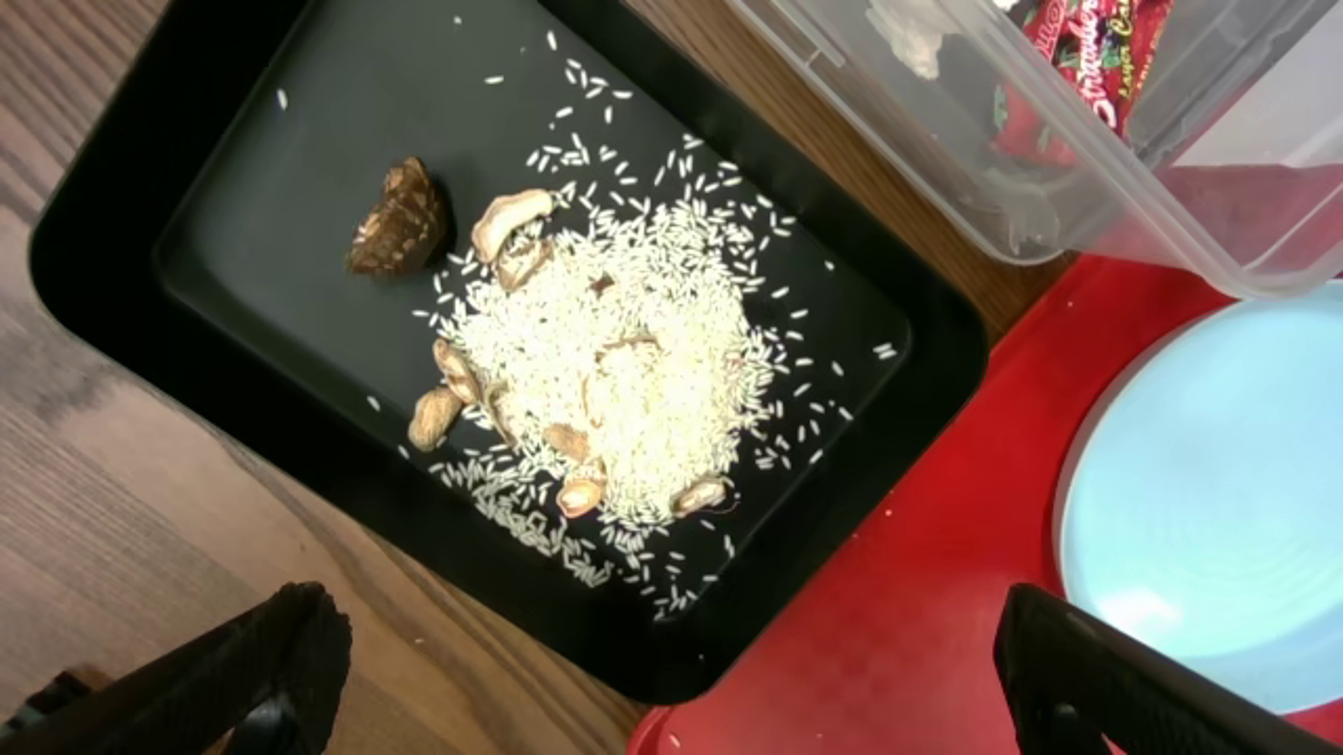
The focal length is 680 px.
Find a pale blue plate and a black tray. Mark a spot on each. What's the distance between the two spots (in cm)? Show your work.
Pale blue plate: at (1201, 493), depth: about 28.3 cm
Black tray: at (217, 191), depth: about 24.4 cm
Difference in the image plane: about 40.4 cm
Depth difference = 28.3 - 24.4 = 3.9 cm
Total distance = sqrt(difference in the image plane^2 + depth difference^2) = sqrt(40.4^2 + 3.9^2) = 40.6 cm
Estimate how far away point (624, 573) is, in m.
0.282
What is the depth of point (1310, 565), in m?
0.292
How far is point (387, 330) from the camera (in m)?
0.256
